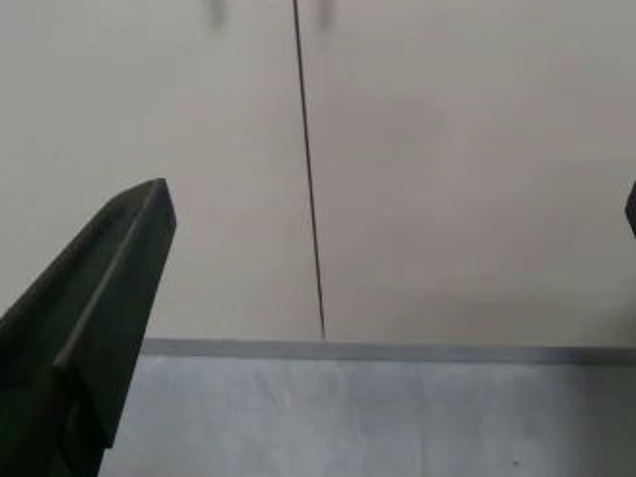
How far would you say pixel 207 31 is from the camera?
47.0 cm

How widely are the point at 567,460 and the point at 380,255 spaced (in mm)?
340

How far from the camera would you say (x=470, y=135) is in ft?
1.705

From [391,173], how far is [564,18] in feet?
0.622

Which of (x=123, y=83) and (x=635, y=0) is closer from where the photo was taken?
(x=635, y=0)

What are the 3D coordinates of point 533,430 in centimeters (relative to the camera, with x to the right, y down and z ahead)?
(25.8, 23.0, 73.8)

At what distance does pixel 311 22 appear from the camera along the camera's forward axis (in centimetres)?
45.8

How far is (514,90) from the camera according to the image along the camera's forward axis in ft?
1.596

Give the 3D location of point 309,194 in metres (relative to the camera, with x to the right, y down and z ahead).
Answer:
(-0.008, -0.040, 0.575)

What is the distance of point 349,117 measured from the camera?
515mm

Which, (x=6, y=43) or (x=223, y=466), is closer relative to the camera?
(x=6, y=43)

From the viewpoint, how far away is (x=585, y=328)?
0.686m

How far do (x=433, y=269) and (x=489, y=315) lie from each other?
100 mm

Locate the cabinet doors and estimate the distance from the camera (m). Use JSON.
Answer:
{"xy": [516, 100], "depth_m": 0.493}

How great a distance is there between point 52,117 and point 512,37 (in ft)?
1.237

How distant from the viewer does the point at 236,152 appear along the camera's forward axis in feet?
1.791

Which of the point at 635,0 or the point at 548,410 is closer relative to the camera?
the point at 635,0

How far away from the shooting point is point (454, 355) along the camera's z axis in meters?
0.803
